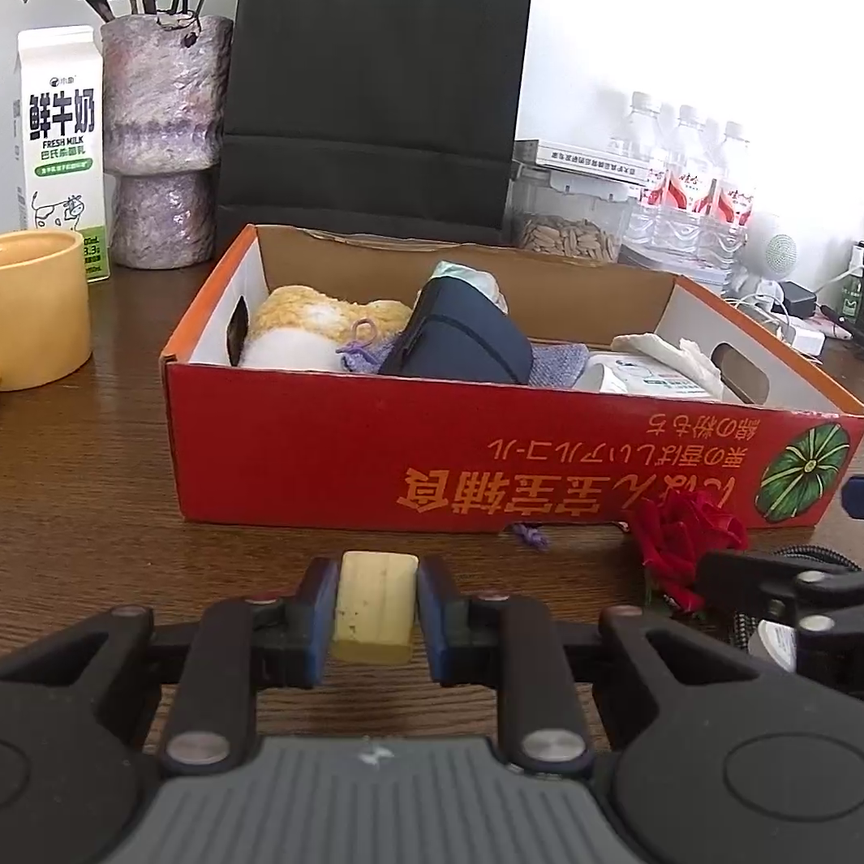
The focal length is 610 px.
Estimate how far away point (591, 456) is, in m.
0.226
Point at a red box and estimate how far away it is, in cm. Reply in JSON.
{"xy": [463, 465], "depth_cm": 22.4}
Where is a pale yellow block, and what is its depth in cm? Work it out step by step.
Position in the image: (374, 607)
Opposite edges: (370, 664), (379, 552)
Size in pixels = √((379 − 370)² + (664 − 552)²) = 112 px
Physical size ≈ 2.6 cm
Depth = focal length × physical size ÷ size in pixels = 610 × 2.6 ÷ 112 = 14.2 cm
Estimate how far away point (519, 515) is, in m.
0.241
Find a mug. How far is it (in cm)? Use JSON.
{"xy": [13, 319], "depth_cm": 29.1}
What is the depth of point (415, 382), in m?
0.204
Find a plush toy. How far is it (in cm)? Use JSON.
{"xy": [317, 327], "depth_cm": 28.8}
